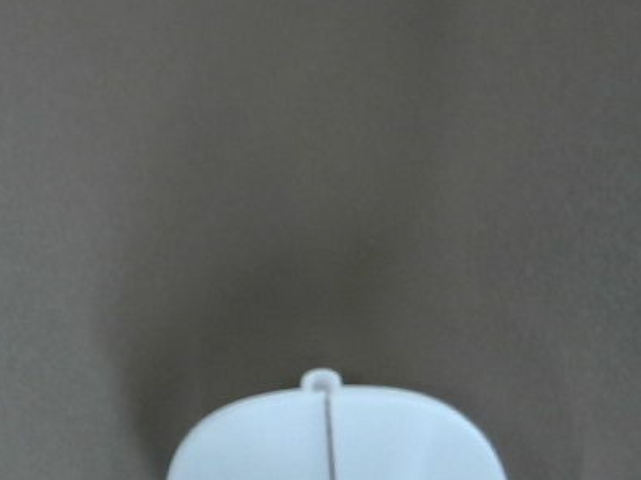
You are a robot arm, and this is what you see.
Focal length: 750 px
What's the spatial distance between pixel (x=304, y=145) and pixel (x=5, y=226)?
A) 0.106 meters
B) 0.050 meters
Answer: B
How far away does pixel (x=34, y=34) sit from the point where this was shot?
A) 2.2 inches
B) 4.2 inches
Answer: B
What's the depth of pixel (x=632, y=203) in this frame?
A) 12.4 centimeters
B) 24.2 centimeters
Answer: A
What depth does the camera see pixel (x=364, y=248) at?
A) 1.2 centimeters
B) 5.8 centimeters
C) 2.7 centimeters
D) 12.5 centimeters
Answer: D
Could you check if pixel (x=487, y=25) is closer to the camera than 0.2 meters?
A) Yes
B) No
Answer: A
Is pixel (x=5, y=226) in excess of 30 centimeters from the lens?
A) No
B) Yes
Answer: A
